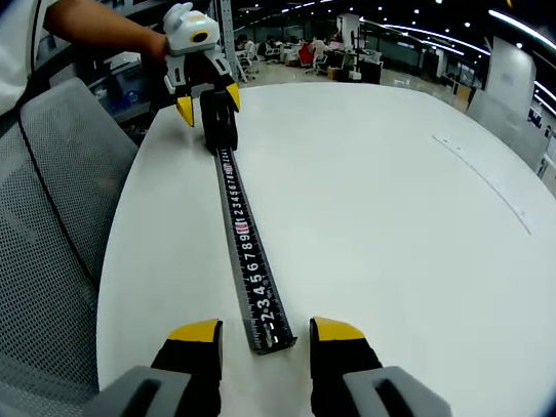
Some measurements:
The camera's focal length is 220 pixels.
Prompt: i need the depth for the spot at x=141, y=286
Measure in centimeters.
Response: In camera coordinates, the spot at x=141, y=286 has a depth of 14.9 centimetres.

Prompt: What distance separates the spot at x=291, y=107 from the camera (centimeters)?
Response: The z-distance from the camera to the spot at x=291, y=107 is 43.8 centimetres.

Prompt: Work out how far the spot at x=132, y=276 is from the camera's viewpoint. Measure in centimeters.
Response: Judging by eye, the spot at x=132, y=276 is 15.6 centimetres from the camera.

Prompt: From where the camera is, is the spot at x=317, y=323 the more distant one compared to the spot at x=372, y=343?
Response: Nope

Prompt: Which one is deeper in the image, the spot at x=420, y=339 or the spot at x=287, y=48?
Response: Out of the spot at x=287, y=48 and the spot at x=420, y=339, the one further from the camera is the spot at x=287, y=48.

